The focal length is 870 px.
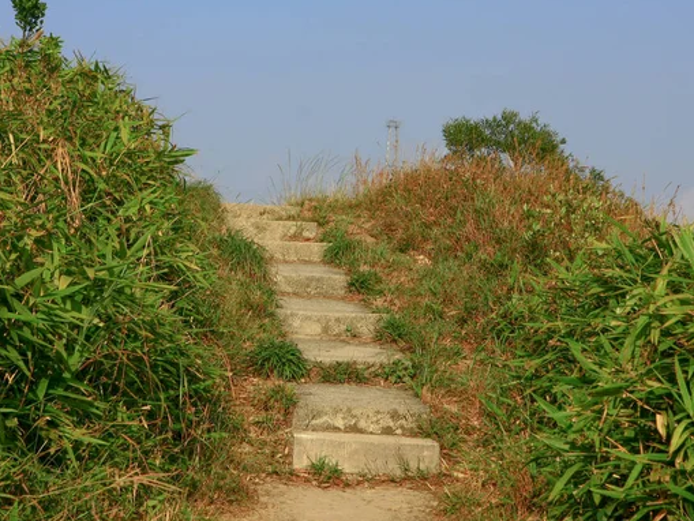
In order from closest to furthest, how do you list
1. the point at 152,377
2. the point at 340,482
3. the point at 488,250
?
the point at 152,377 < the point at 340,482 < the point at 488,250

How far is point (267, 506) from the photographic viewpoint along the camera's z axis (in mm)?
4832

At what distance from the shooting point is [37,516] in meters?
3.71

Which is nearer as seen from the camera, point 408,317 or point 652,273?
point 652,273

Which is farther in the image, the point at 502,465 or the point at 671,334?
the point at 502,465

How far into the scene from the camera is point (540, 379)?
5.89m

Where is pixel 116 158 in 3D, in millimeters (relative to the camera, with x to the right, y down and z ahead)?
(-1609, -709, 6051)

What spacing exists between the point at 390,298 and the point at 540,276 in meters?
1.69

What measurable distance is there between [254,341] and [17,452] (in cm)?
286

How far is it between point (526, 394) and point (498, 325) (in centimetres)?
119

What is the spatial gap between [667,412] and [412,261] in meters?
5.00

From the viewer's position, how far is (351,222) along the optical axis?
32.7ft

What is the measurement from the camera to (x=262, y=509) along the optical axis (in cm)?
478

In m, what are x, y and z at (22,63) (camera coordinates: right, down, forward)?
(-2.68, -1.63, 7.13)

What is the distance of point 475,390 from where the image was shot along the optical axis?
611 cm

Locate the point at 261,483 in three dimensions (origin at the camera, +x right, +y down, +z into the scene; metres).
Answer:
(-0.52, 1.34, 5.22)

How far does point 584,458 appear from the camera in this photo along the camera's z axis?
12.7 feet

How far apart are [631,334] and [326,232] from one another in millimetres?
6185

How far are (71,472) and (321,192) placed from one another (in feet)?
24.5

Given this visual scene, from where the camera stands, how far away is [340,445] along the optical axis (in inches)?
215

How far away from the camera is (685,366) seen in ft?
12.1

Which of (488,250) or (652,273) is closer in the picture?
(652,273)

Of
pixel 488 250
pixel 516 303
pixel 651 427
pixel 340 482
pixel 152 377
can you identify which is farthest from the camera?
pixel 488 250
